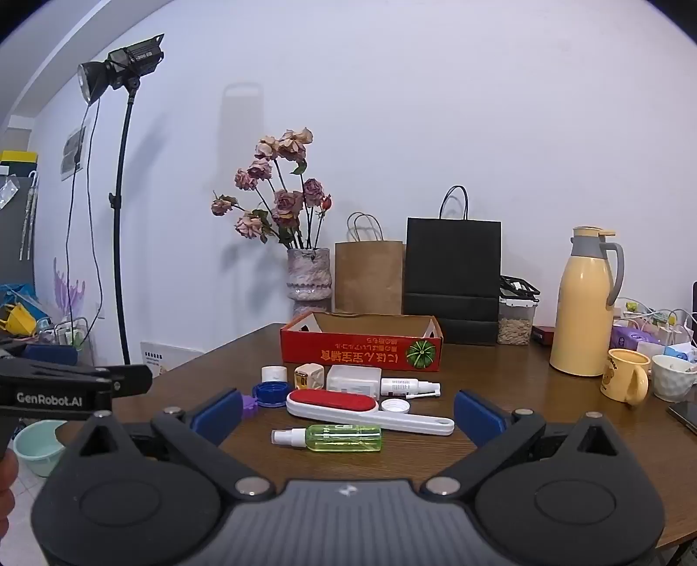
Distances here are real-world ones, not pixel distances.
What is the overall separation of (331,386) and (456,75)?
3.226 ft

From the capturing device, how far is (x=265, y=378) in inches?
20.51

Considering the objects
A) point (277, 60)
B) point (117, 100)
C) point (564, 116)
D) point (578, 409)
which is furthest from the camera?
point (117, 100)

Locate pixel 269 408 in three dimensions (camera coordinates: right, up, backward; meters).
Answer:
(-0.121, -0.141, -0.464)

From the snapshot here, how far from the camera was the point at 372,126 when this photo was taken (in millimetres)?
881

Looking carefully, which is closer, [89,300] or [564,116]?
[564,116]

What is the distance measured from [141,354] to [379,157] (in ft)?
4.393

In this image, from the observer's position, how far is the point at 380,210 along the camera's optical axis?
928 mm

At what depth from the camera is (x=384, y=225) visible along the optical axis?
3.061 ft

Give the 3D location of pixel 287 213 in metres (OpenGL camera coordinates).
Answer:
(-0.159, 0.257, -0.789)

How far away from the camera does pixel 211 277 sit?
3.706 ft

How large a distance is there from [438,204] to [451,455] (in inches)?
28.95

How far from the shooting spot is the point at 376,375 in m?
0.498

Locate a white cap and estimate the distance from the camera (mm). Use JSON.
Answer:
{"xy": [395, 406], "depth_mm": 445}

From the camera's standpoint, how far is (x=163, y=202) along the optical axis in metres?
1.139

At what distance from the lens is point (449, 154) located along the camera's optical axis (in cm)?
83.9

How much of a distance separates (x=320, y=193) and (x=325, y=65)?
0.562 m

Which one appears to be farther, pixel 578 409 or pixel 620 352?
pixel 620 352
